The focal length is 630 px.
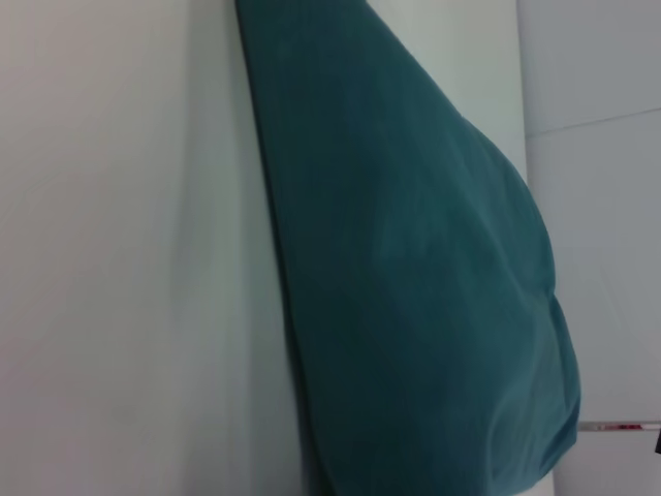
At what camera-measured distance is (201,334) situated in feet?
0.575

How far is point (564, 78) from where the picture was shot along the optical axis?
81.5 centimetres

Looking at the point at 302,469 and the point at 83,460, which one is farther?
the point at 302,469

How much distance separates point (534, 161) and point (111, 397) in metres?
0.743

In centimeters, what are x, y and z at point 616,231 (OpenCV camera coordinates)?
(33.2, -2.2, 72.2)

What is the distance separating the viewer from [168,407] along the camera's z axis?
0.525ft

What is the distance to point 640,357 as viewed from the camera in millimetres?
671

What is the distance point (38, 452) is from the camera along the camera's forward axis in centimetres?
12.6

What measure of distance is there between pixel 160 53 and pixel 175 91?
11 millimetres

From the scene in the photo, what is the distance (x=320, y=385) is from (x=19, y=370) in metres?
0.113

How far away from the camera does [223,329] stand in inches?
7.28

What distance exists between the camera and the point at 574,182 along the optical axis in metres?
0.765

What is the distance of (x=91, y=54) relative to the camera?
153mm

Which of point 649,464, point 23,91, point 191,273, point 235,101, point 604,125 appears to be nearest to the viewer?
point 23,91

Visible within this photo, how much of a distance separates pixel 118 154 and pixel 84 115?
1.2cm

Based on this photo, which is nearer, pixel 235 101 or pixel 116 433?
pixel 116 433

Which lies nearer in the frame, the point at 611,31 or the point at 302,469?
the point at 302,469

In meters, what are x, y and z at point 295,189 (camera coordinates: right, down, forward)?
(-0.010, -0.022, 0.223)

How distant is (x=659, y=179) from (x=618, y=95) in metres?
0.123

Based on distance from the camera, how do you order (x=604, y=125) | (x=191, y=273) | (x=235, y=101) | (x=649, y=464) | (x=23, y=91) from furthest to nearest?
1. (x=604, y=125)
2. (x=649, y=464)
3. (x=235, y=101)
4. (x=191, y=273)
5. (x=23, y=91)

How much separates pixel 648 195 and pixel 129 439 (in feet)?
2.328

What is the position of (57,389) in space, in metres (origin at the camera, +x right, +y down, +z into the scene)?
(-0.055, 0.028, 0.131)

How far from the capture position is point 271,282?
212 mm
